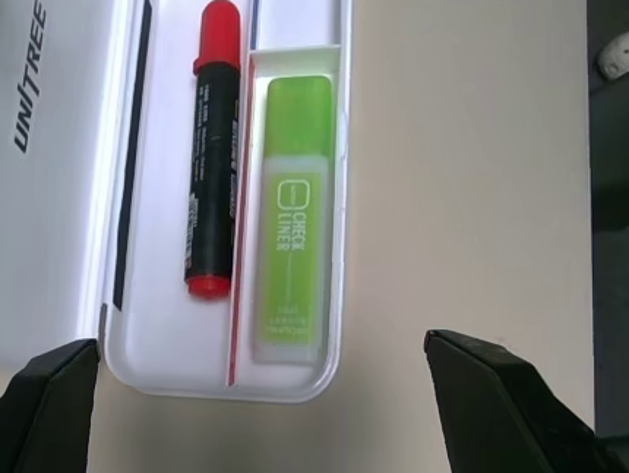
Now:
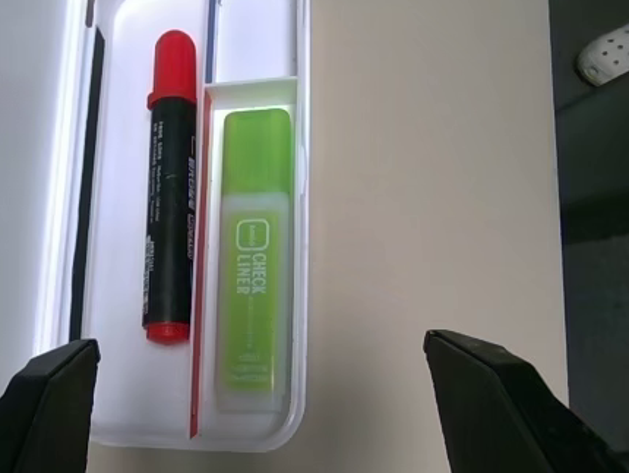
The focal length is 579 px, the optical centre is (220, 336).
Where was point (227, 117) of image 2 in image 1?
[270, 83]
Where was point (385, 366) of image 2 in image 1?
[417, 324]
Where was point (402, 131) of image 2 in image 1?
[439, 100]
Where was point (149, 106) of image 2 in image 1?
[195, 70]
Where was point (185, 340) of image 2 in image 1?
[224, 294]
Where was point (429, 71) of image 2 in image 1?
[466, 43]
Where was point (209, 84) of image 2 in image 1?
[254, 50]
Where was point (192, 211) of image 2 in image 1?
[234, 171]
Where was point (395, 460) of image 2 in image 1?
[425, 412]
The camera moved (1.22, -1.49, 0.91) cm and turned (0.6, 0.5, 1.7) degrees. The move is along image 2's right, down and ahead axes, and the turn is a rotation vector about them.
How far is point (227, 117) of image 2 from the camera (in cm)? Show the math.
In image 1: (270, 83)
Lens distortion: small
Corrected for the turn = (270, 83) rotated by (-0.6, -0.5, -1.7) degrees = (257, 89)
Disparity in x = 257 - 227 = 30 px
Pixels from centre = 257 - 220 = 37 px
Depth = (focal length * move right - pixels from centre * move ahead) / disparity = (579 * 1.22 - 37 * 0.91) / 30 = (706.38 - 33.67) / 30 = 672.71 / 30 = 22.4 cm
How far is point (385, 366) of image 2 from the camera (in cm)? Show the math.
In image 1: (417, 324)
Lens distortion: small
Corrected for the turn = (417, 324) rotated by (-0.6, -0.5, -1.7) degrees = (411, 324)
Disparity in y = 324 - 366 = -42 px
Pixels from centre = 324 - 336 = -12 px
Depth = (focal length * move down - pixels from centre * move ahead) / disparity = (579 * (-1.49) - (-12) * 0.91) / (-42) = (-862.71 - (-10.92)) / (-42) = -851.79 / (-42) = 20.3 cm
